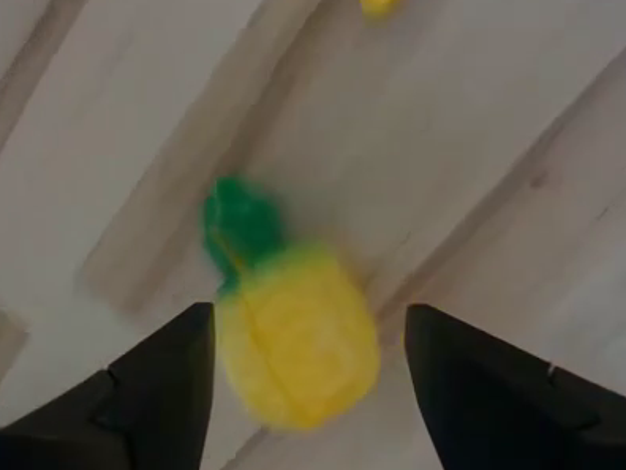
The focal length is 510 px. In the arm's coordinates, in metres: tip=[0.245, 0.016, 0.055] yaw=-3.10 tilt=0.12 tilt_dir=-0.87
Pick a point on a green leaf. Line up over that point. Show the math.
Green leaf: at (244, 225)
Spot straight below the gripper: (310, 279)
Gap right in the picture ≈ -0.019 m
Gap up in the picture ≈ 0.013 m
Picture right, in the arm's axes = (cos(yaw), sin(yaw)) = (cos(-3.10), sin(-3.10)) = (-0.999, -0.042)
Picture up, in the arm's axes = (-sin(yaw), cos(yaw)) = (0.042, -0.999)
Move = gap right × picture right + gap up × picture up = -0.019 × (-0.999, -0.042) + 0.013 × (0.042, -0.999) = (0.020, -0.012) m
New position = tip + move = (0.245, 0.016) + (0.020, -0.012) = (0.265, 0.004) m
Length of the move = √(0.020² + (-0.012)²) = 0.023 m
Lined up already (within 0.02 m)? 0.023 ≥ 0.02, so no
